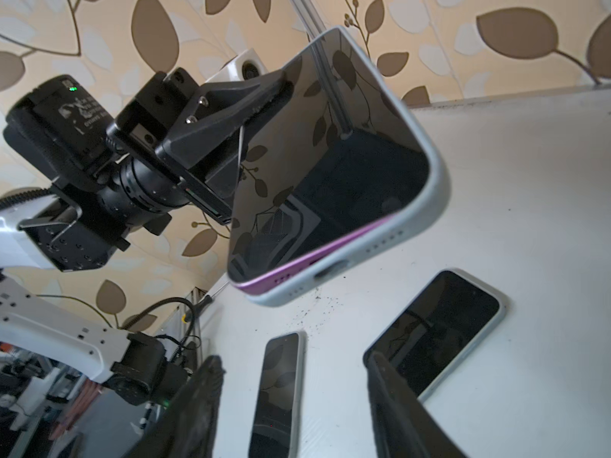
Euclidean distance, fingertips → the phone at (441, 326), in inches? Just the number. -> 9.6
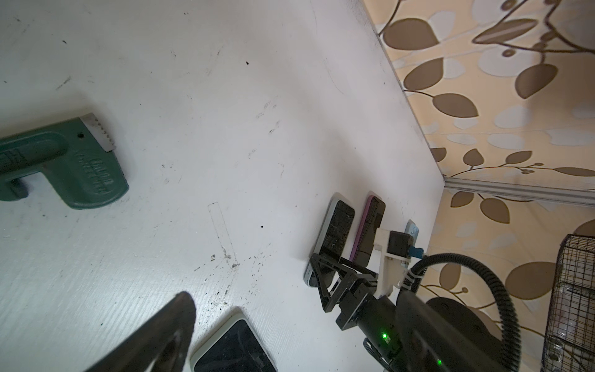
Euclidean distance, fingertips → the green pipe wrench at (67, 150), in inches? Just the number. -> 7.2
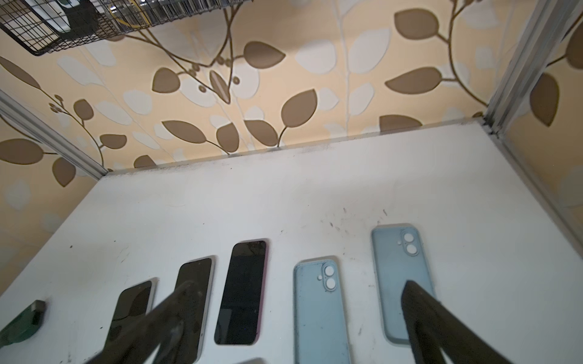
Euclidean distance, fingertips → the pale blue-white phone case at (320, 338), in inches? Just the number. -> 9.6
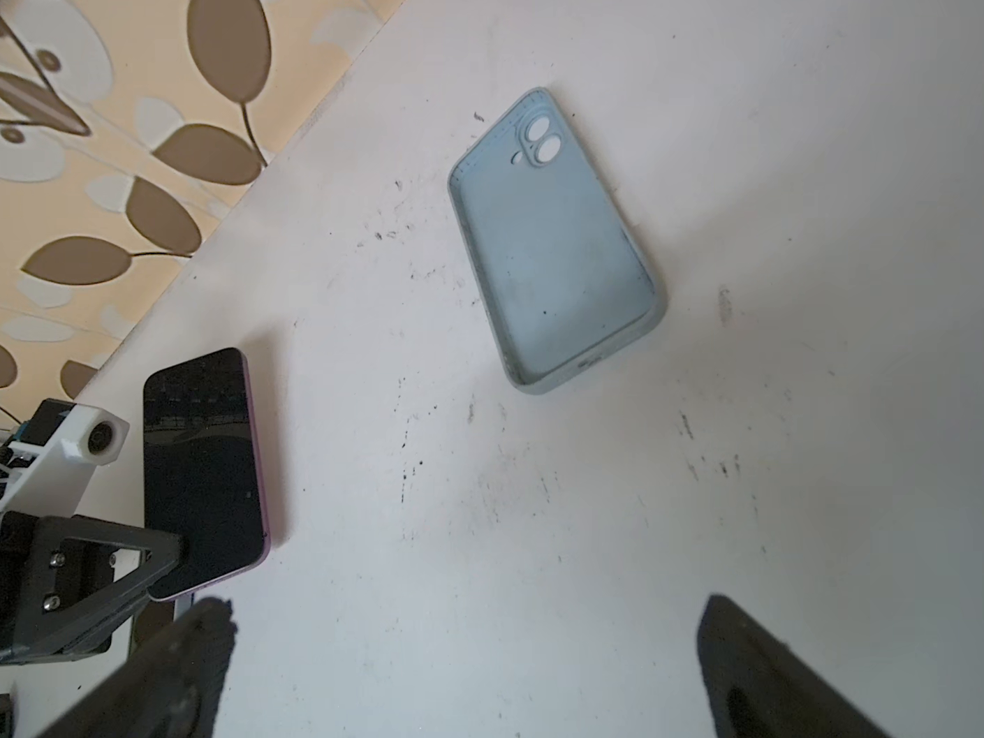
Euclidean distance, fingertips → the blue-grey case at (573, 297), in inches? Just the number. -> 6.0
